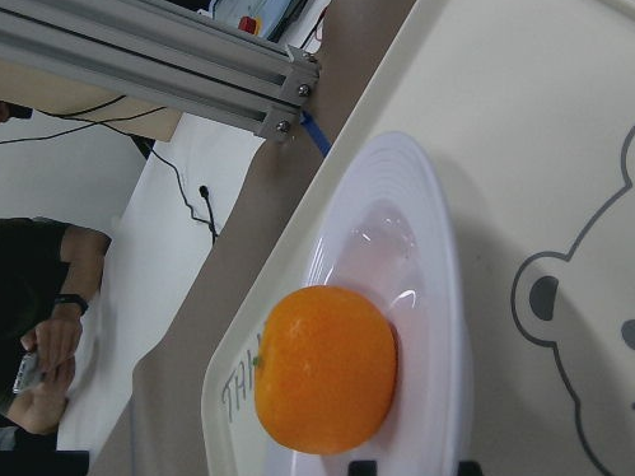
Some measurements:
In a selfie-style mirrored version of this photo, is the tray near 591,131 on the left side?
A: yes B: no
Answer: A
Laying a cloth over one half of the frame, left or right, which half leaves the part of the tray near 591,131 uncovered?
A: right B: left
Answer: B
